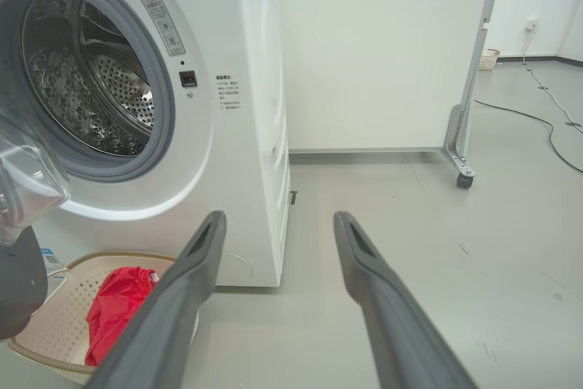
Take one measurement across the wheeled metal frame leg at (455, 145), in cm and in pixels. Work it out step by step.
Actual span ≈ 23.9 cm
Edge pixels: (450, 116), (463, 188)
Span in the image = √((463 - 450)² + (188 - 116)²) = 73 px
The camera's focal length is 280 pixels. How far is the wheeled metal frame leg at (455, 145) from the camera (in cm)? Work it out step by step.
Distance = focal length × actual span / span in the image = 280 × 23.9 / 73 = 91.7 cm
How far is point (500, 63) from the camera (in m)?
2.185
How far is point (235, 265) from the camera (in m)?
0.554
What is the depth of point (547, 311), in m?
0.511
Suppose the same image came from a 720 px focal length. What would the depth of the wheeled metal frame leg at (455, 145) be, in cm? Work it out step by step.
Distance = focal length × actual span / span in the image = 720 × 23.9 / 73 = 235.7 cm
